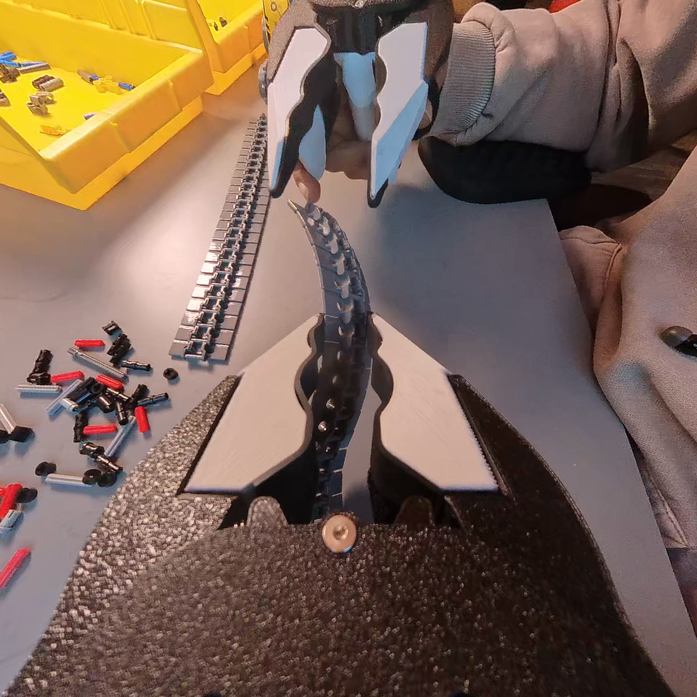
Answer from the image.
- Measure the spot at (395, 435) to the spot at (3, 583), straight line. Answer in inches. Roughly is fine.
= 8
- Determine the distance from the spot at (323, 30) to the spot at (475, 313). Answer in inches. Roughly is fine.
= 8
- Estimate depth: the spot at (3, 583). Answer in inches. Roughly is fine.
= 5
- Estimate the true distance between the spot at (487, 320) and the spot at (245, 238). Answer in inches. Roughly is fine.
= 8
